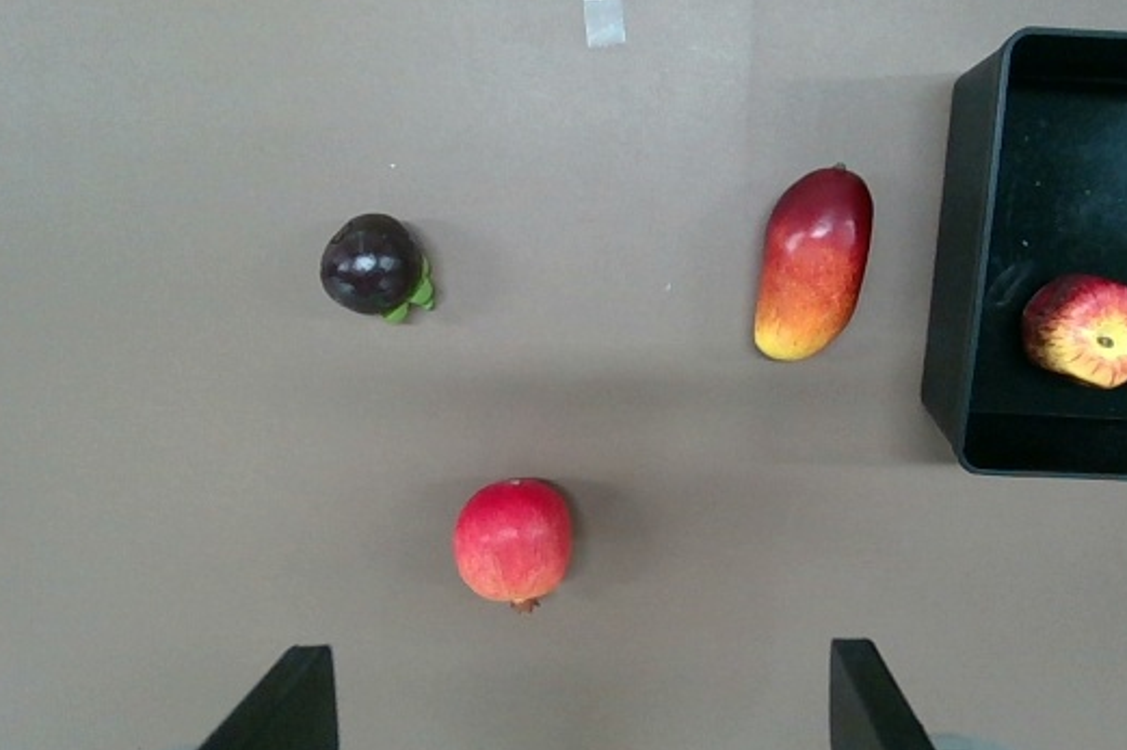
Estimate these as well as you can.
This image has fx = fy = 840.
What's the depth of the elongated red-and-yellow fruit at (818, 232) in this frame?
~49.1 cm
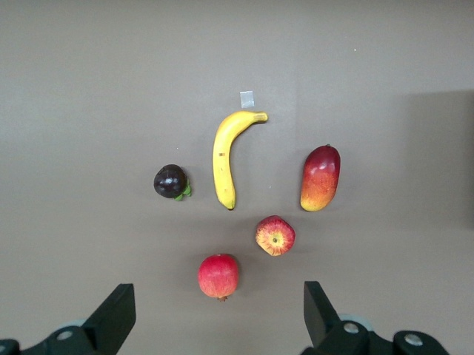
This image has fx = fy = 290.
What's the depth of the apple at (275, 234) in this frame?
~50.2 cm
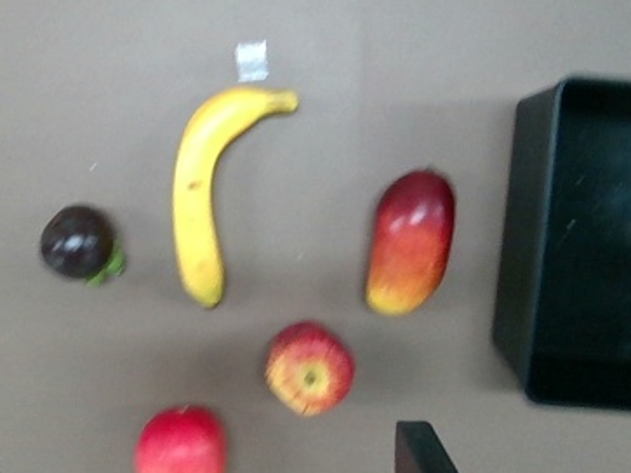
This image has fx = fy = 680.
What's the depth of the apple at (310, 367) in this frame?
~53.0 cm
